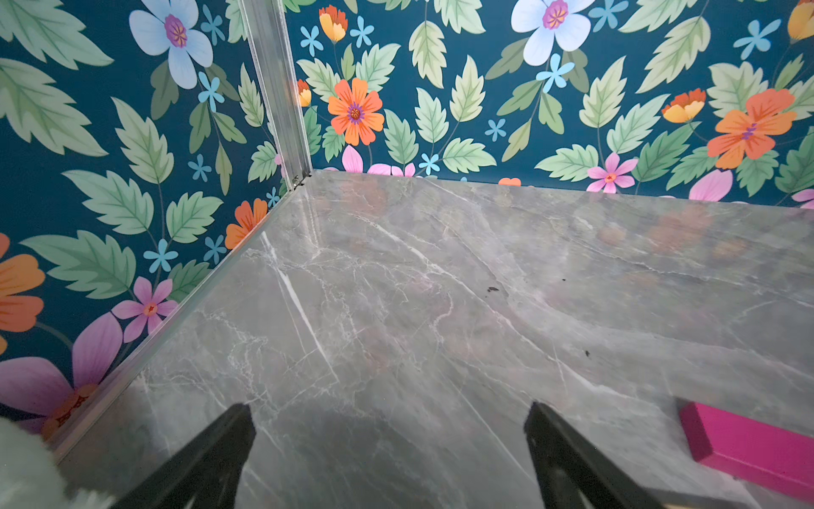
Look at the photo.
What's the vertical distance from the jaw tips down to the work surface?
~0.091 metres.

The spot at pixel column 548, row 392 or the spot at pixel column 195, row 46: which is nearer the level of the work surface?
The spot at pixel column 548, row 392.

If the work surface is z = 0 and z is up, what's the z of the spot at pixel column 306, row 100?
~0.091 metres.

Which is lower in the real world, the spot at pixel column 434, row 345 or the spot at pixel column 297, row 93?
The spot at pixel column 434, row 345.

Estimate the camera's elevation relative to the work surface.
~0.190 metres.

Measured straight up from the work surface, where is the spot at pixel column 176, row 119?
~0.113 metres.

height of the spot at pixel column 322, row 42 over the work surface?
~0.158 metres.

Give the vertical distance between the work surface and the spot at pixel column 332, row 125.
~0.060 metres.

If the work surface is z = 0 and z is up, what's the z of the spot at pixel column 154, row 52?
~0.165 metres.

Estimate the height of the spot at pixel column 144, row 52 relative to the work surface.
~0.165 metres.

